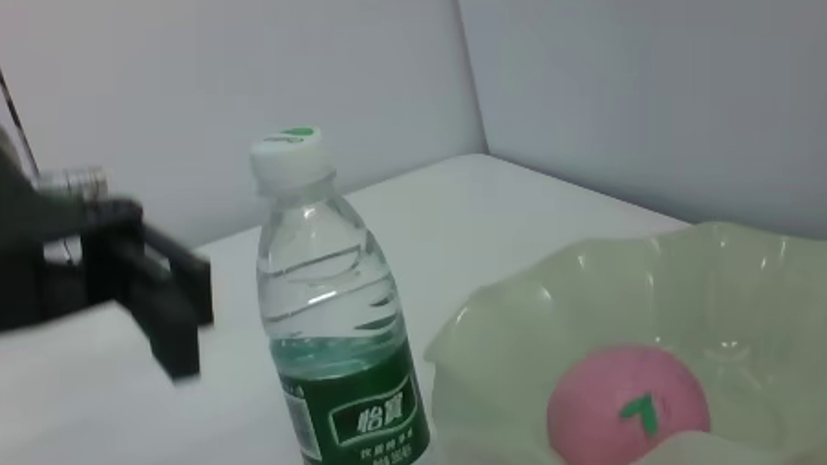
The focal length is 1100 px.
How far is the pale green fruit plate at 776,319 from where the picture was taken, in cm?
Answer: 54.6 centimeters
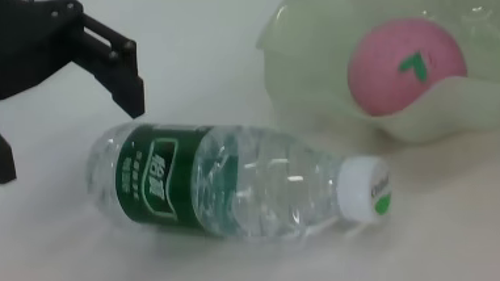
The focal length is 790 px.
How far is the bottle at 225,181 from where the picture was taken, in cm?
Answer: 41.7 centimeters
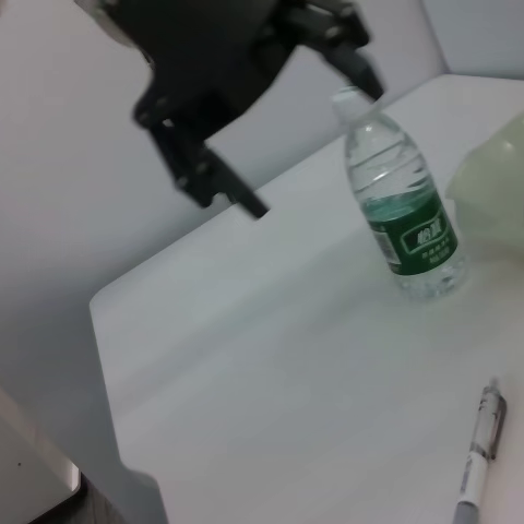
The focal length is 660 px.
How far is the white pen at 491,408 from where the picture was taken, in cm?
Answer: 40.1 centimeters
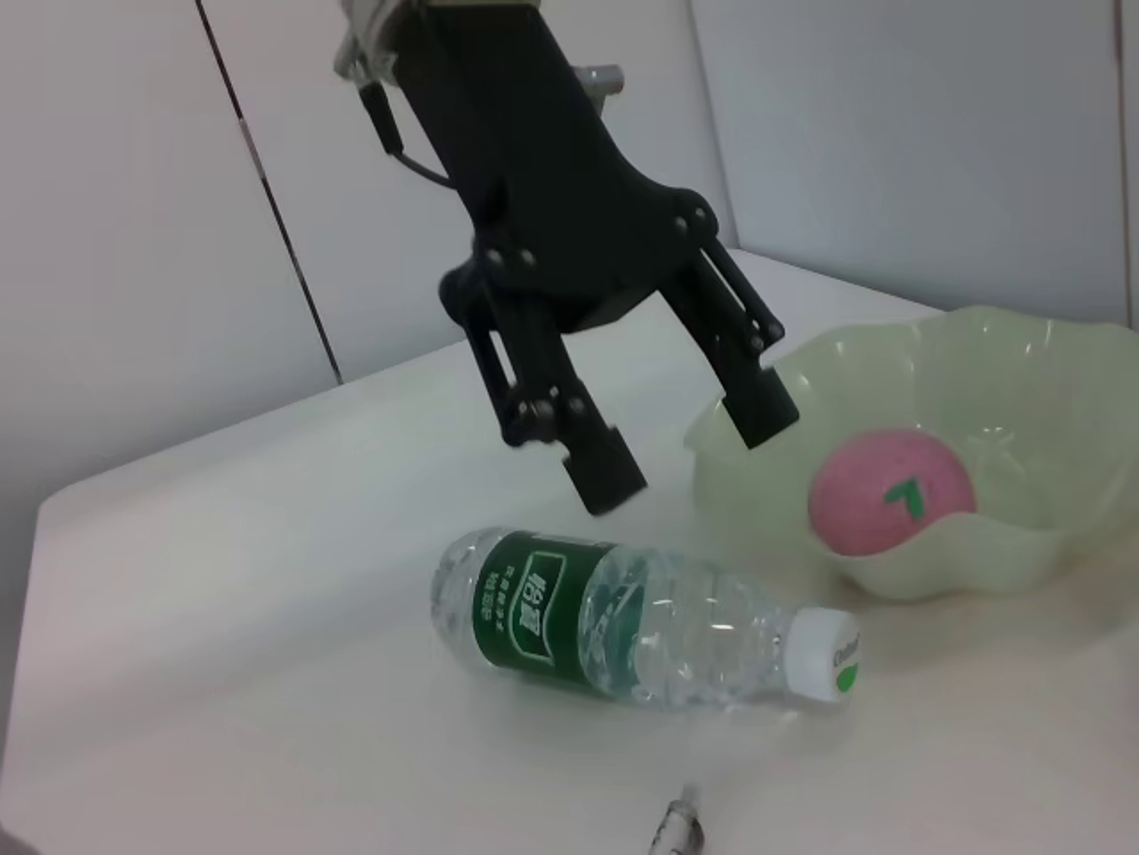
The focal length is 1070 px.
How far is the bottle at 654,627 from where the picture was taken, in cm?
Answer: 40.2 centimeters
